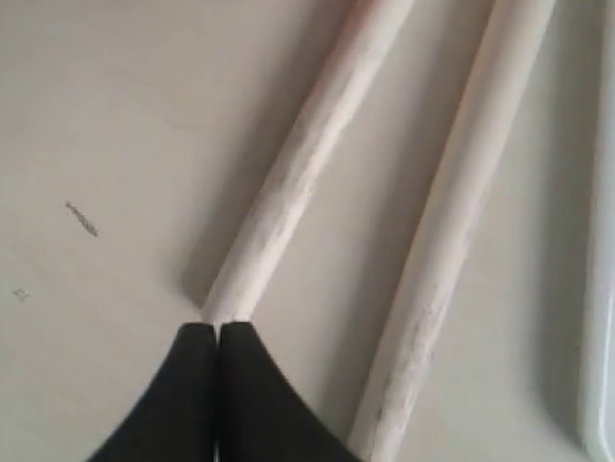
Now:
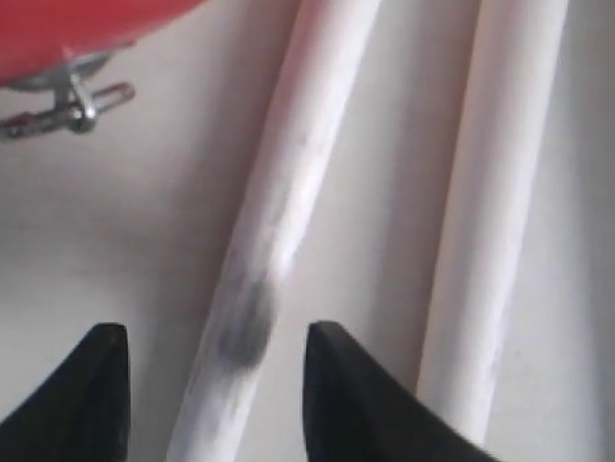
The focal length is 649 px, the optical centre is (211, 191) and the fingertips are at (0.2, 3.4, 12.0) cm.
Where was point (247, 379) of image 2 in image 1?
[293, 213]
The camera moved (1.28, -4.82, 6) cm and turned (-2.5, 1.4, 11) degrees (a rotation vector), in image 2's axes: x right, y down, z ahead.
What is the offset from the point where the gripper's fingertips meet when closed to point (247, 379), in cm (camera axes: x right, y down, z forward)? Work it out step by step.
Match in image 1: (293, 213)
Lens distortion: small
Without the rotation = (293, 213) rotated by (2.5, -1.4, -11) degrees = (277, 170)
Shift in y = 170 − 379 = -209 px
Pixels from centre = 170 − 191 = -21 px
Depth = (focal length × move down − pixels from centre × move ahead) / shift = (649 × (-4.82) − (-21) × 6) / (-209) = (-3128.18 − (-126)) / (-209) = -3002.18 / (-209) = 14.4 cm
Right of the camera = (x − centre x) × depth / focal length = (247 − 211) × 14.4 / 649 = 0.8 cm
Down from the camera = (y − centre y) × depth / focal length = (379 − 191) × 14.4 / 649 = 4.2 cm
From the fingertips = (right, down, depth) − fingertips = (0.8, 4.2, 14.4) − (0.2, 3.4, 12.0) = (0.6, 0.8, 2.4) cm
Between the fingers? no
